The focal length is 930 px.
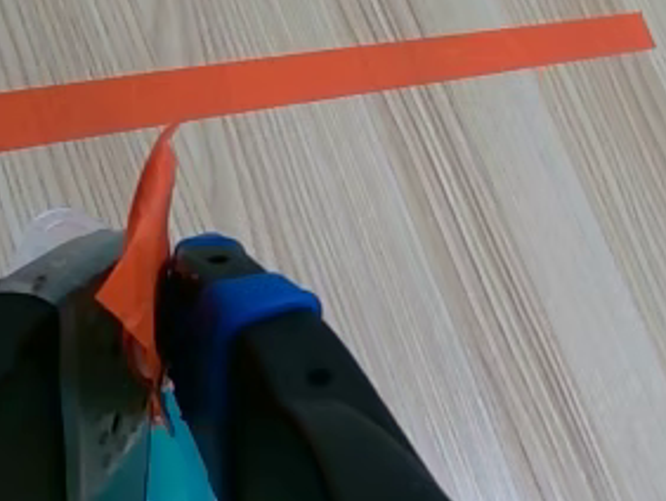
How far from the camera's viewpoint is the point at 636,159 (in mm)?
432

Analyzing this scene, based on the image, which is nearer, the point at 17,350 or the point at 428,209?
the point at 17,350

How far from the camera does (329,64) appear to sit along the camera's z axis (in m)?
0.361

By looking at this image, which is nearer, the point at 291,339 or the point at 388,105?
the point at 291,339

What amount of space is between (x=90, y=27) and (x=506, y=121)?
0.180 m

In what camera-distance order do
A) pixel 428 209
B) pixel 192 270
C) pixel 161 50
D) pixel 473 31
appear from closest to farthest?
pixel 192 270, pixel 161 50, pixel 428 209, pixel 473 31

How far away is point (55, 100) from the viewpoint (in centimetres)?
29.8

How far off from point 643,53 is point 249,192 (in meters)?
0.238

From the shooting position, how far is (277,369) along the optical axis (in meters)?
0.094

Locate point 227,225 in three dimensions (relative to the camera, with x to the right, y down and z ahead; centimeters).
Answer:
(-3.6, -0.9, 31.5)

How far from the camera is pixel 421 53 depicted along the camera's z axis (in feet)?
1.275

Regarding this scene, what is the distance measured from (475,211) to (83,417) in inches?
11.00

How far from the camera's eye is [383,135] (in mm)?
363

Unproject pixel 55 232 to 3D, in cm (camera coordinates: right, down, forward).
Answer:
(-8.7, -0.6, 28.4)

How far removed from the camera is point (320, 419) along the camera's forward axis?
0.084 metres

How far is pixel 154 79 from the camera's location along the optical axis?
0.320 meters

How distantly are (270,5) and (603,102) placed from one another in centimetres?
16.8
